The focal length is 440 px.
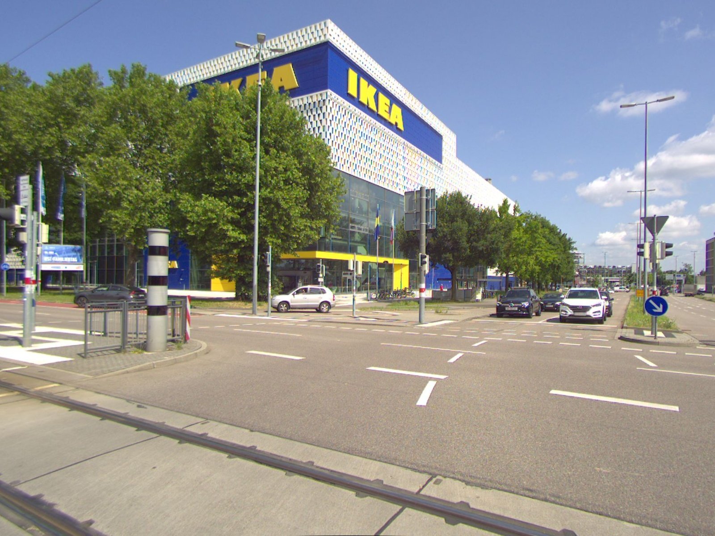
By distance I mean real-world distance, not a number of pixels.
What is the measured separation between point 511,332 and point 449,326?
9.00ft

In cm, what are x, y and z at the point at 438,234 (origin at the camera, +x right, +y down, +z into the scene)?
(747, -295, 4085)

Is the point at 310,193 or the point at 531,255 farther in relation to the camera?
the point at 531,255

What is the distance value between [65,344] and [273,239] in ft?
74.8

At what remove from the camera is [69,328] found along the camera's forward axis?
1304cm

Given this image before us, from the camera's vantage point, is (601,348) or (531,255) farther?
(531,255)

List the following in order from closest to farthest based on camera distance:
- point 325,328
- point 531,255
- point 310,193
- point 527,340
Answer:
1. point 527,340
2. point 325,328
3. point 310,193
4. point 531,255

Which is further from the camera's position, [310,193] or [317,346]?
[310,193]

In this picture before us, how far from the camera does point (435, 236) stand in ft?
137

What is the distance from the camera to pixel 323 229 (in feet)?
121

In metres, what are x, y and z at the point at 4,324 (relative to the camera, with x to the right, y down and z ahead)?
(-11.17, 1.73, 13.81)

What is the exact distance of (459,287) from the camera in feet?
166

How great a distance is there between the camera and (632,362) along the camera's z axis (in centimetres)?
869

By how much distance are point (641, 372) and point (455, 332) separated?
260 inches

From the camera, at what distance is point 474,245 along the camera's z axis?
42046 mm

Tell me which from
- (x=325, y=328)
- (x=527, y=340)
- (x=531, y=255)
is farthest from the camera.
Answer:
(x=531, y=255)

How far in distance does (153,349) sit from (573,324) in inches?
605

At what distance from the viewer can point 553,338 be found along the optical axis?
12768 millimetres

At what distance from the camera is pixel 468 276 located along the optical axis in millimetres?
52547

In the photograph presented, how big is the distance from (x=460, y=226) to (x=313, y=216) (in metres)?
13.5

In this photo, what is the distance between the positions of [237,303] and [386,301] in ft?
48.7

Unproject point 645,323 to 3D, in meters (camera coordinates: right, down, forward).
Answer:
(11.66, 2.16, 17.93)

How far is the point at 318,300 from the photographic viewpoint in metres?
28.2
